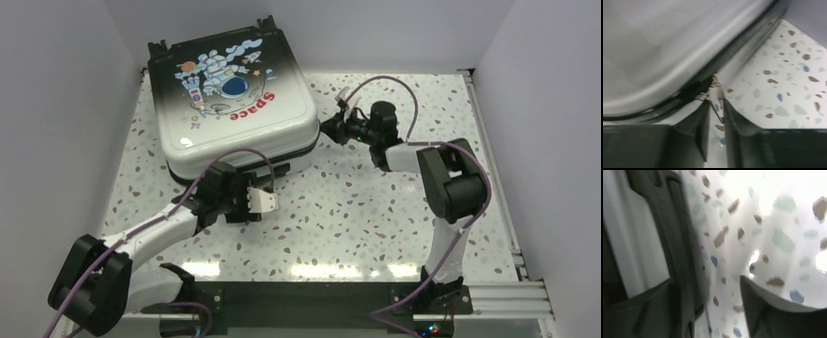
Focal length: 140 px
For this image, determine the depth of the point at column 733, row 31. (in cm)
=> about 13.3 cm
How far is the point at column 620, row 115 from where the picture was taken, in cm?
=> about 9.9 cm
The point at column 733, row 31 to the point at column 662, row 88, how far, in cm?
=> about 8.4 cm
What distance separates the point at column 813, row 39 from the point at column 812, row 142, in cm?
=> about 37.2 cm
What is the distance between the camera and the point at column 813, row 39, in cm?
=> about 31.9 cm
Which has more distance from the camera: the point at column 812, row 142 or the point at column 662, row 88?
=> the point at column 662, row 88
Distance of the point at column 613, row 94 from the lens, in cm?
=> about 8.3 cm
